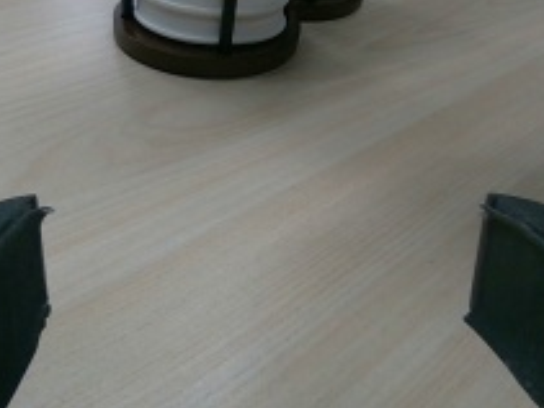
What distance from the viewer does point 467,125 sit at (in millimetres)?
286

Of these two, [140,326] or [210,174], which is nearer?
[140,326]

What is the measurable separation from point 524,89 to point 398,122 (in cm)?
9.4

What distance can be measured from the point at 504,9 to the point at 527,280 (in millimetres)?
388

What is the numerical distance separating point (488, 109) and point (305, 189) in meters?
0.13

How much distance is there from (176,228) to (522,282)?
133mm

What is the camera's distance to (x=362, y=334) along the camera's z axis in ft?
0.58

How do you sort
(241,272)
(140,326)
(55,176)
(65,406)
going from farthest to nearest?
(55,176)
(241,272)
(140,326)
(65,406)

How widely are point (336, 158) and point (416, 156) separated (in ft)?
0.13

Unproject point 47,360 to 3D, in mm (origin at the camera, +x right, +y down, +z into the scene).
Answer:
(-63, 44, 152)

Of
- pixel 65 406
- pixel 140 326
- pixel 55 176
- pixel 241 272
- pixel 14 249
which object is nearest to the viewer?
pixel 14 249

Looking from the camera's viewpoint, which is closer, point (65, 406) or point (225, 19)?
point (65, 406)

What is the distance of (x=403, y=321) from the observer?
18.3 cm

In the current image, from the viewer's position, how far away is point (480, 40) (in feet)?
1.21

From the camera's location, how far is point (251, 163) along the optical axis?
0.24 metres

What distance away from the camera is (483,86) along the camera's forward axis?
31.9cm

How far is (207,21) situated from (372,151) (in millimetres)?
104

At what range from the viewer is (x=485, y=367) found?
174mm

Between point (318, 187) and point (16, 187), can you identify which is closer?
point (16, 187)

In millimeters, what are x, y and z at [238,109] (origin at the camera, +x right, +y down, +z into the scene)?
(-17, -45, 267)

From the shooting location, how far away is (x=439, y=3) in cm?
41.4

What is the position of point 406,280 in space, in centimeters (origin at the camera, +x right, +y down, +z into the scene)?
(4.5, 2.6, 19.7)

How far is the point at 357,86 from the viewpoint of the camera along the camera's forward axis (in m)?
0.30
